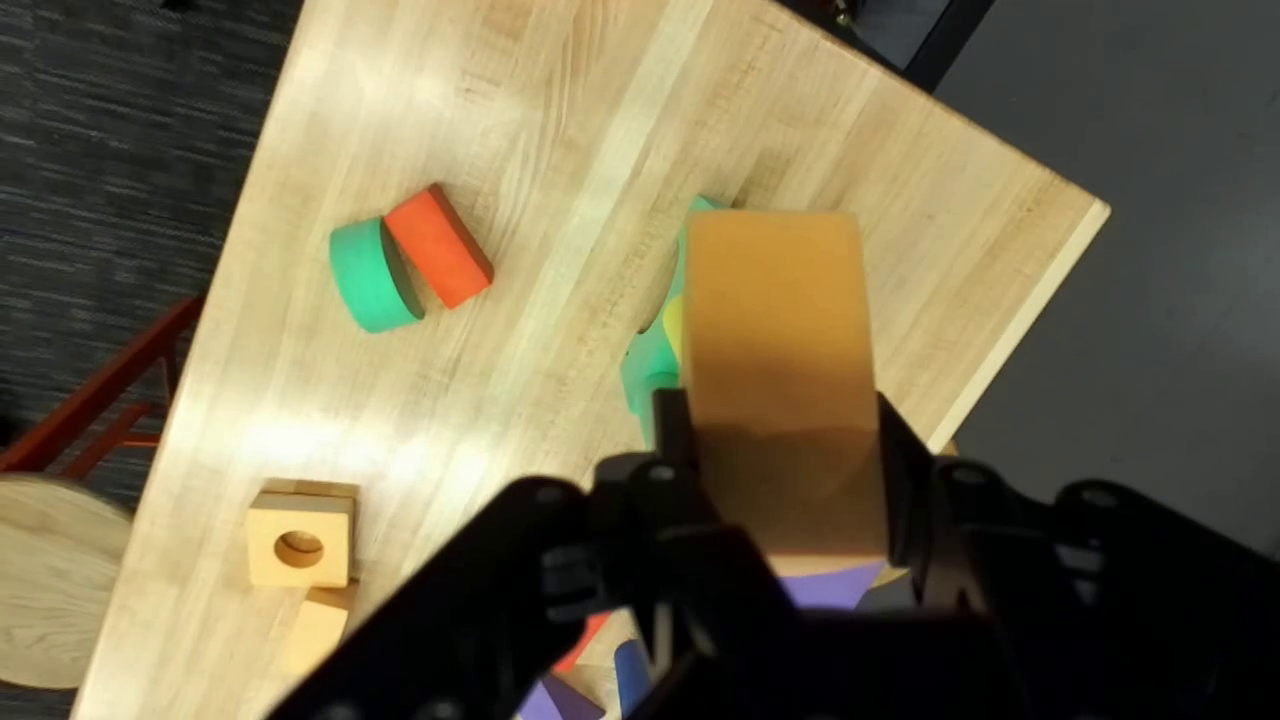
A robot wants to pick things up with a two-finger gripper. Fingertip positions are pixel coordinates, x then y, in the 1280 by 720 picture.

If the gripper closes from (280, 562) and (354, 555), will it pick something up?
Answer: No

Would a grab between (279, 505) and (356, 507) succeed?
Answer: No

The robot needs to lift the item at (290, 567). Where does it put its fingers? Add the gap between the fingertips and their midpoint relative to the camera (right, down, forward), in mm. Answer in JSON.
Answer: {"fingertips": [[247, 575], [360, 577]], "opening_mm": 90, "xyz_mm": [-282, 182, 617]}

